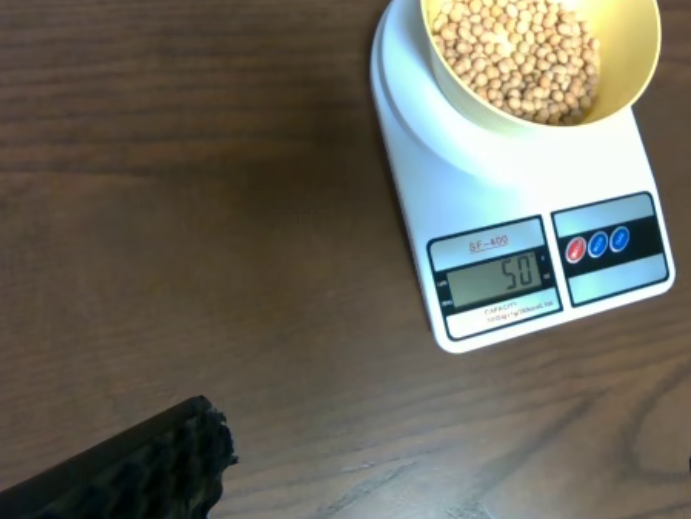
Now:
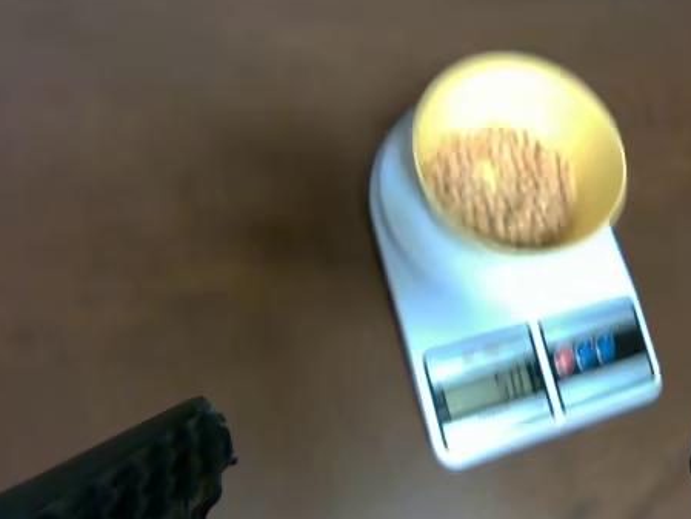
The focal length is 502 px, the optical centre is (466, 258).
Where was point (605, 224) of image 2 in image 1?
[630, 105]
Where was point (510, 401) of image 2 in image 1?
[517, 295]
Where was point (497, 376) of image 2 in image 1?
[505, 270]
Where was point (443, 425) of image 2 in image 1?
[447, 317]
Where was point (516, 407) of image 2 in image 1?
[524, 300]
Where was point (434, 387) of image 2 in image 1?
[439, 278]
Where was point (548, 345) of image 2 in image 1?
[560, 239]
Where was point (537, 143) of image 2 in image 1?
[560, 11]
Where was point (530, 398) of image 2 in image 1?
[538, 292]
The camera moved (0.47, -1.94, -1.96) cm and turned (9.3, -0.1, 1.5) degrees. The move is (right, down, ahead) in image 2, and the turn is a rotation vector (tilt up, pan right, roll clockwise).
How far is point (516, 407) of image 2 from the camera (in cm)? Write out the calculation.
Match in image 1: (524, 300)
Lens distortion: small
Without the rotation = (524, 300) rotated by (-9.3, 0.1, -1.5) degrees = (529, 382)
Parallax in y = 382 - 407 = -25 px
Pixels from centre = 382 - 258 = 124 px
Depth = (focal length * move down - pixels from centre * move ahead) / parallax = (502 * (-1.94) - 124 * (-1.96)) / (-25) = (-973.88 - (-243.04)) / (-25) = -730.84 / (-25) = 29.2 cm
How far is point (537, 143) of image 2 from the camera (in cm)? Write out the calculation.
Match in image 1: (560, 11)
Lens distortion: small
Without the rotation = (560, 11) rotated by (-9.3, 0.1, -1.5) degrees = (550, 103)
Parallax in y = 103 - 143 = -40 px
Pixels from centre = 103 - 258 = -155 px
Depth = (focal length * move down - pixels from centre * move ahead) / parallax = (502 * (-1.94) - (-155) * (-1.96)) / (-40) = (-973.88 - 303.8) / (-40) = -1277.68 / (-40) = 31.9 cm
